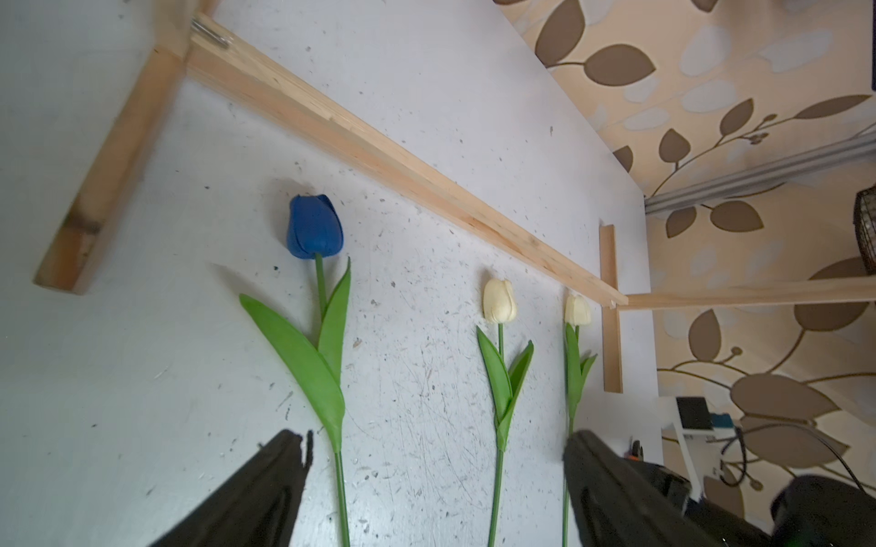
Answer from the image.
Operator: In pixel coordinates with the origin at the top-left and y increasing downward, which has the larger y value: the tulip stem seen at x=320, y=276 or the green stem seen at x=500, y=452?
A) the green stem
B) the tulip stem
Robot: A
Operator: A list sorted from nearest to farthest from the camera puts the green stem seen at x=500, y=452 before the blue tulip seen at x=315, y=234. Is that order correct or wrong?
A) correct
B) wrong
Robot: B
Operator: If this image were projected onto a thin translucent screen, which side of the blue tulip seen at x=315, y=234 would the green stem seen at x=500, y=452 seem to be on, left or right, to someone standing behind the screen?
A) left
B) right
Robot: A
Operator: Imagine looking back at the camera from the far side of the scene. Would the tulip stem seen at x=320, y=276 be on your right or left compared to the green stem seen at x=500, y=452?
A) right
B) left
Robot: A
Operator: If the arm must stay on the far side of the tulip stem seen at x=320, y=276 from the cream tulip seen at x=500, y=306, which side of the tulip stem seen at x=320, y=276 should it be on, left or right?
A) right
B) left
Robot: B
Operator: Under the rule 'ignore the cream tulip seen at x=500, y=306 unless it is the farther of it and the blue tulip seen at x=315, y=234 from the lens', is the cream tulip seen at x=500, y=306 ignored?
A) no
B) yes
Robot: A
